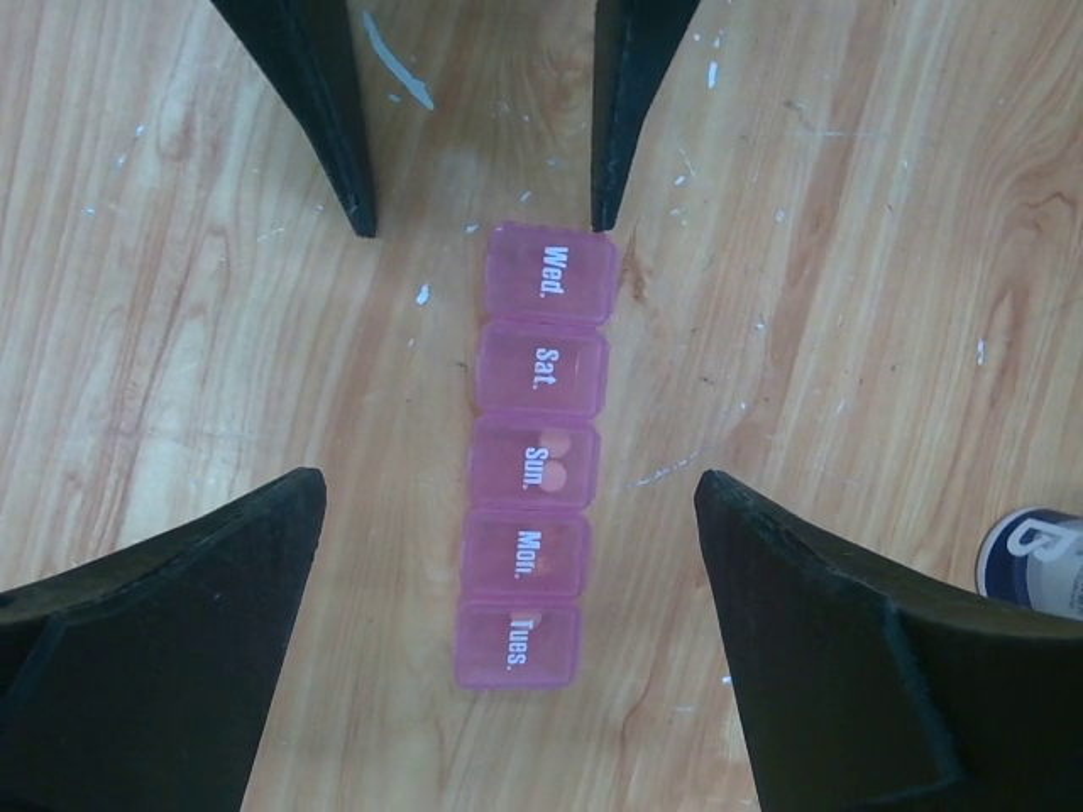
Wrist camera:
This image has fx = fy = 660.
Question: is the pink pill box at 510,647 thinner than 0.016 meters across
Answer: no

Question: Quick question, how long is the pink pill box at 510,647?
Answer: Looks like 0.043 meters.

